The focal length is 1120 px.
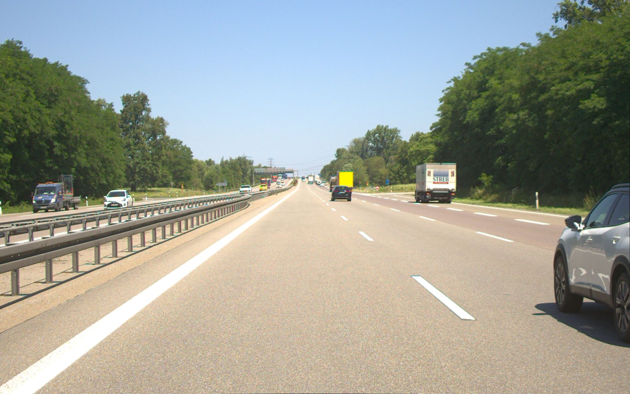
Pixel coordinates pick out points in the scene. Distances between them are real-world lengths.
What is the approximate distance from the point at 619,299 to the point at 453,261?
10.9 meters

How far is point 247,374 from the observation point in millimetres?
9002

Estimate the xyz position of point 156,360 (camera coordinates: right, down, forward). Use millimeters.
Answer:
(-1365, 1442, 9785)

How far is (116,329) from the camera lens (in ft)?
38.6

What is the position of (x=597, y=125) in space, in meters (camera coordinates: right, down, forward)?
(18.43, -4.32, 72.95)

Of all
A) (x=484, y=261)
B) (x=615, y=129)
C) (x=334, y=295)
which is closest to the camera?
(x=334, y=295)

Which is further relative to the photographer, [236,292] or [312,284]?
[312,284]

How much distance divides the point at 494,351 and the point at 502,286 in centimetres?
666

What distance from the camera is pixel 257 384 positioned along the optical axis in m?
8.60

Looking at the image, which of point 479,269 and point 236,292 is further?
point 479,269

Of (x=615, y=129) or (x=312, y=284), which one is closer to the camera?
(x=312, y=284)

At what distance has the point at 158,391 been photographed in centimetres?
840

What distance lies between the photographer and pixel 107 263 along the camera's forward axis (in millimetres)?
21098

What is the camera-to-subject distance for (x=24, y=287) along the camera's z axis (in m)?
15.1

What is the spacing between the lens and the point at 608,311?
11590 mm

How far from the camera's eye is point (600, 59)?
7166 centimetres

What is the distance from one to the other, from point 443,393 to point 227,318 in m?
4.85

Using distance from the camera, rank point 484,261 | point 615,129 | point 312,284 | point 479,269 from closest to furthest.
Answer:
point 312,284 < point 479,269 < point 484,261 < point 615,129

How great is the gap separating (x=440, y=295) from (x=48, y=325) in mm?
5737

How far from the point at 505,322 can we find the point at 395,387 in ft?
14.2

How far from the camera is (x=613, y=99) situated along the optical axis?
68618mm

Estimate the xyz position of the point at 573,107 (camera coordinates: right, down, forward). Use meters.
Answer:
(17.96, -5.84, 77.50)

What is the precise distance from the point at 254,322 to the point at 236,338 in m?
1.17
